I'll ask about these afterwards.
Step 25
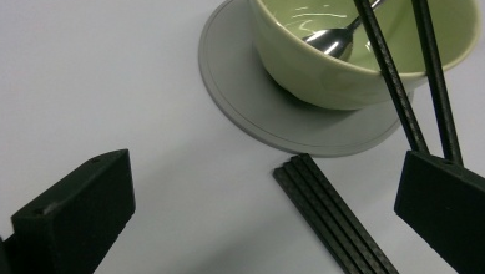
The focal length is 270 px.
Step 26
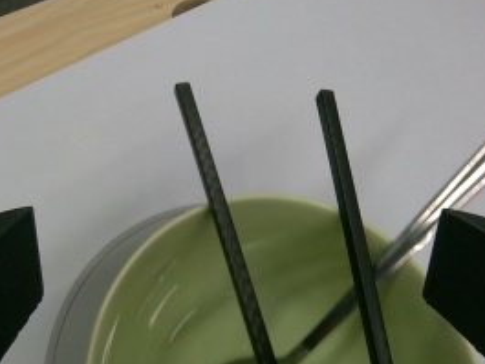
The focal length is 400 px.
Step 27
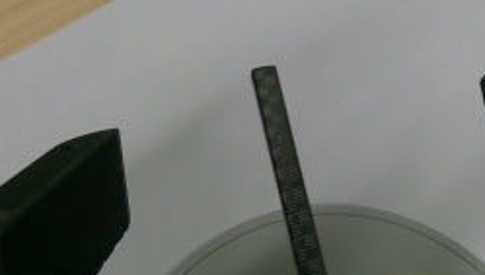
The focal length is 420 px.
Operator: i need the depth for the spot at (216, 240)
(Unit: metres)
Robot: Approximately 0.159 metres
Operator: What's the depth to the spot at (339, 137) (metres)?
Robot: Approximately 0.174 metres
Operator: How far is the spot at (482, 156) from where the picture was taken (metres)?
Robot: Approximately 0.166 metres
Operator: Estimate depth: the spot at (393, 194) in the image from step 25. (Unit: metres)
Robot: Approximately 0.164 metres
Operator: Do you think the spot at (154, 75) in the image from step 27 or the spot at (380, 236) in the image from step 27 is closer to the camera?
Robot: The spot at (380, 236) in the image from step 27
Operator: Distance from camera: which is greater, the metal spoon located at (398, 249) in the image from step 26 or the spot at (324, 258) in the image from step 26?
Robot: The spot at (324, 258) in the image from step 26
